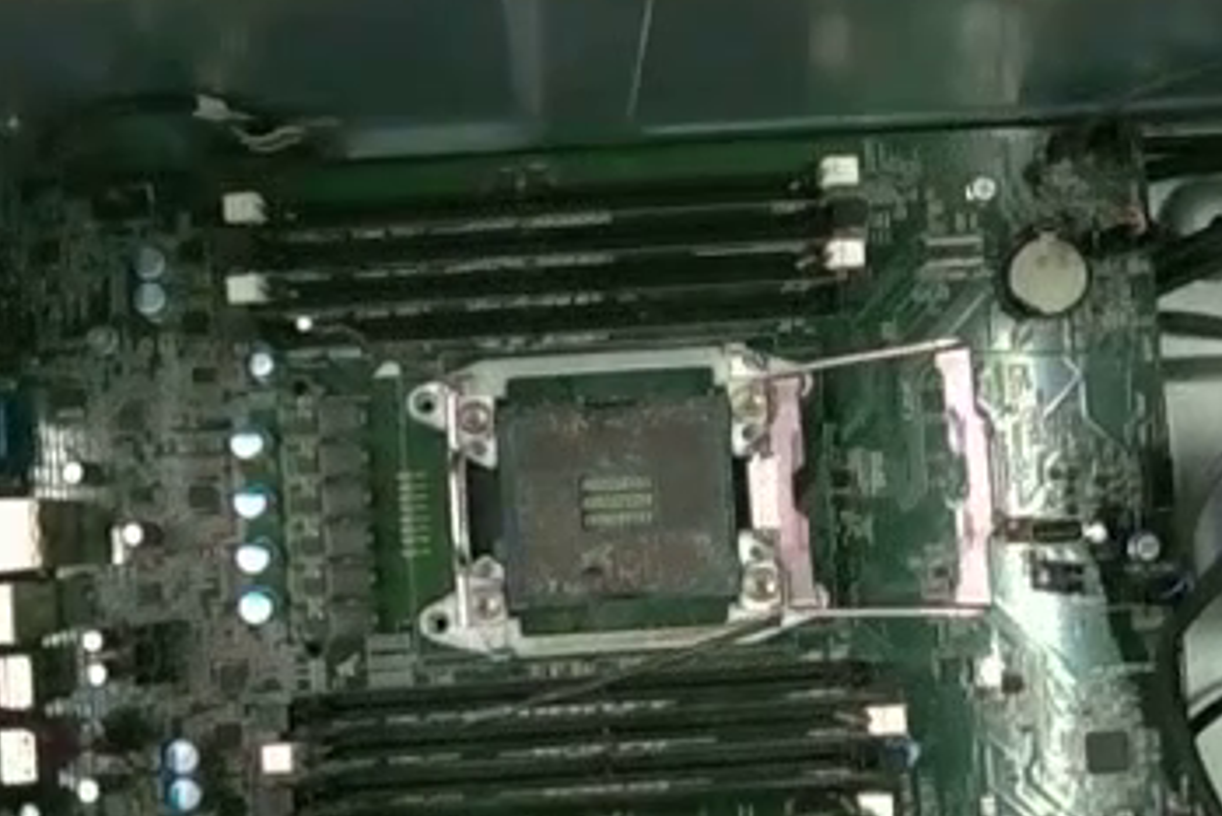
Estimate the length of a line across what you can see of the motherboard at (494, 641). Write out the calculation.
True span ≈ 28.0 cm
Endpoints: (53, 640), (1142, 644)
Apparent span = √((1142 - 53)² + (644 - 640)²) = 1089 px
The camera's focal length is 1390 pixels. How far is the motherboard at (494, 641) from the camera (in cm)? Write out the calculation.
Depth = focal length × true span / apparent span = 1390 × 28.0 / 1089 = 35.7 cm
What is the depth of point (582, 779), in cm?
35.1
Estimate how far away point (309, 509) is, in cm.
35.5
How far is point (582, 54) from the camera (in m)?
0.292
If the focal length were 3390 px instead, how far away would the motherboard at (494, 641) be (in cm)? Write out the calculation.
Depth = focal length × true span / apparent span = 3390 × 28.0 / 1089 = 87.2 cm
